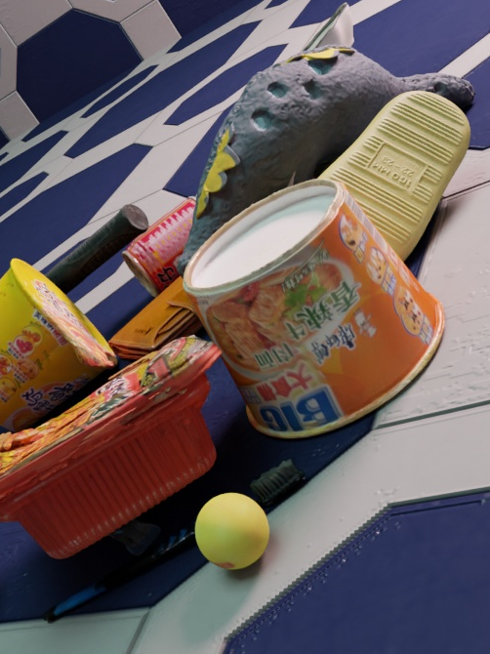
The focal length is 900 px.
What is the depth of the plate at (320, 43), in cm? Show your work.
Endpoints: (353, 22), (201, 187)
Physical size ≈ 24.1 cm
Apparent size = √((353 - 201)² + (187 - 22)²) = 224 px
Distance from the camera = focal length × physical size / apparent size = 900 × 24.1 / 224 = 96.8 cm
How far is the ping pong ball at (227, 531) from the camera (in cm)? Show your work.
Endpoints: (232, 492), (232, 570)
Physical size ≈ 4.3 cm
Apparent size = 570 - 492 = 78 px
Distance from the camera = focal length × physical size / apparent size = 900 × 4.3 / 78 = 49.6 cm
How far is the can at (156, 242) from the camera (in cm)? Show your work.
Endpoints: (125, 263), (195, 200)
Physical size ≈ 9.7 cm
Apparent size = √((195 - 125)² + (263 - 200)²) = 94 px
Distance from the camera = focal length × physical size / apparent size = 900 × 9.7 / 94 = 92.9 cm
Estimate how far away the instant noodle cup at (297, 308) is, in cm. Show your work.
Endpoints: (261, 200), (374, 411)
Physical size ≈ 15.7 cm
Apparent size = √((374 - 261)² + (411 - 200)²) = 239 px
Distance from the camera = focal length × physical size / apparent size = 900 × 15.7 / 239 = 59.1 cm
